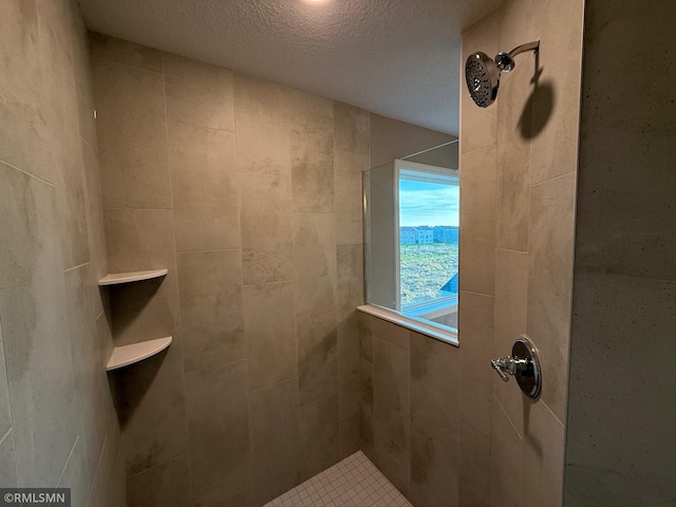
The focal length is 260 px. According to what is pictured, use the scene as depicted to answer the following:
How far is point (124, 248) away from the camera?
1.12 metres

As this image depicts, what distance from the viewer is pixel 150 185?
116 centimetres

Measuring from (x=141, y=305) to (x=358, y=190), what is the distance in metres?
1.37

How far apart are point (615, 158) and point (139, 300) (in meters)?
1.56

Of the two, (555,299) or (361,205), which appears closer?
(555,299)

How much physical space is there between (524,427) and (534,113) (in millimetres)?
968

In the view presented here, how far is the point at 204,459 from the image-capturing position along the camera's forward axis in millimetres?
1342

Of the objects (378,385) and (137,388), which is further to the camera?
(378,385)

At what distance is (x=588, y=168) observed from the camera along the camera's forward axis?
41cm

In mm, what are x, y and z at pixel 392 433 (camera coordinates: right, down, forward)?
(338, 1118, 1617)

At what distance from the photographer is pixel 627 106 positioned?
368mm

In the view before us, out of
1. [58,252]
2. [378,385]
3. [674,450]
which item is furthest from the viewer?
[378,385]

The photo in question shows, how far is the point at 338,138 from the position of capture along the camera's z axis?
5.50 feet

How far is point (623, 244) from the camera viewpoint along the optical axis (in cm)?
38

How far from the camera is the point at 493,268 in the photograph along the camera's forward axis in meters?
1.03

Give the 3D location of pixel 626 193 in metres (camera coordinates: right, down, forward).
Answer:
(0.41, -0.08, 0.37)

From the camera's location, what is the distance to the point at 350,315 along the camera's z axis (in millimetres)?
1796

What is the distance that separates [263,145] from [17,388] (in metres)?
1.28

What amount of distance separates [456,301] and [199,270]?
130 cm

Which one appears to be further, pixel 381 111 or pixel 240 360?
pixel 381 111

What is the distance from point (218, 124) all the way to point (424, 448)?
2.02m

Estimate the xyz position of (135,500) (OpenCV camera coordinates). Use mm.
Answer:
(-946, 1153, 1218)

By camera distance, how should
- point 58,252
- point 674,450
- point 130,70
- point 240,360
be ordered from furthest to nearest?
point 240,360 → point 130,70 → point 58,252 → point 674,450
